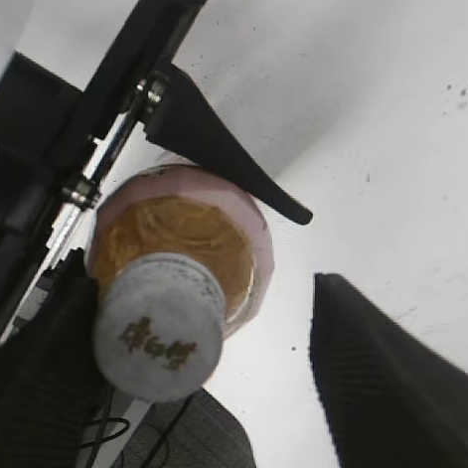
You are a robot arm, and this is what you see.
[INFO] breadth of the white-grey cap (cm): 3
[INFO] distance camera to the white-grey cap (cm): 10
